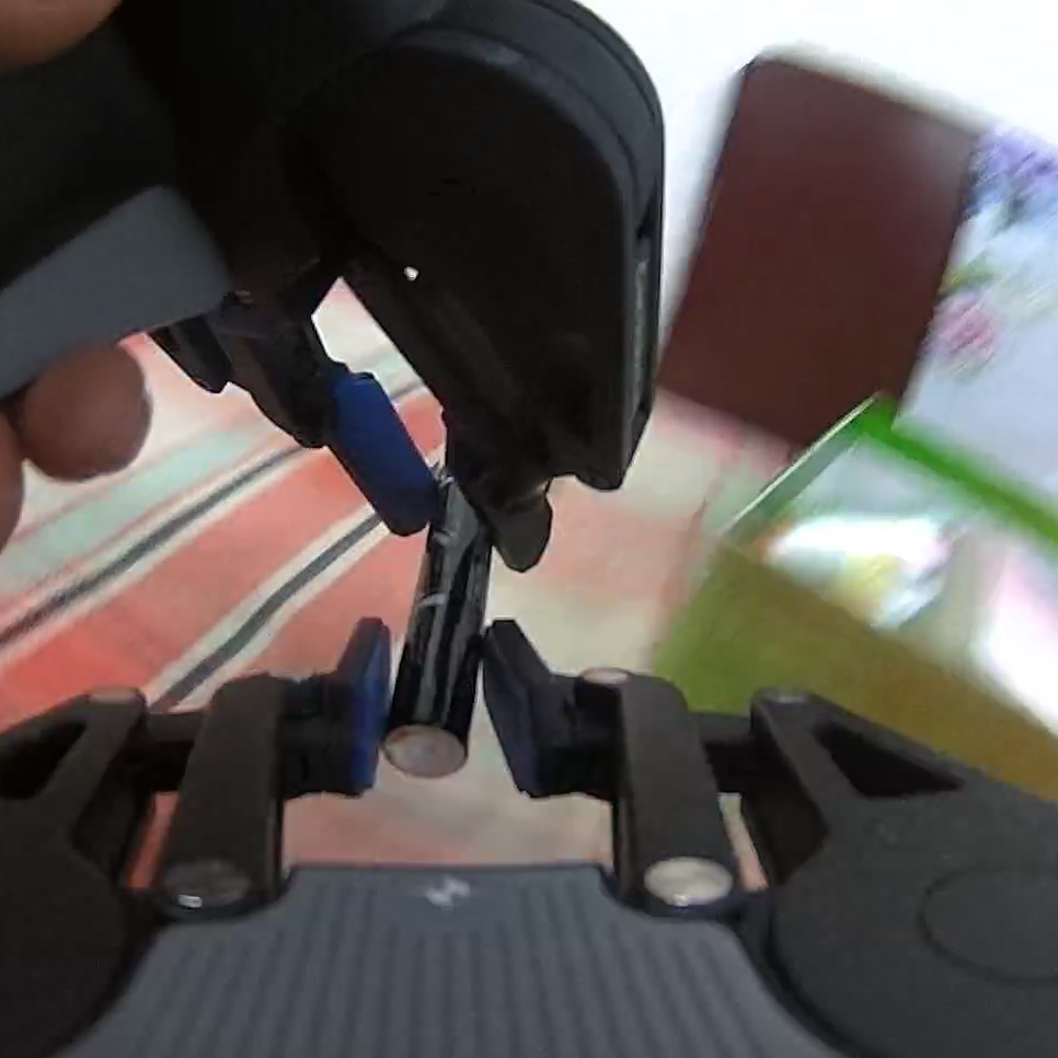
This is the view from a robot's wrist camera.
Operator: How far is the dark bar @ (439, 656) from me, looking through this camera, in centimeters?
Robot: About 12.6 cm
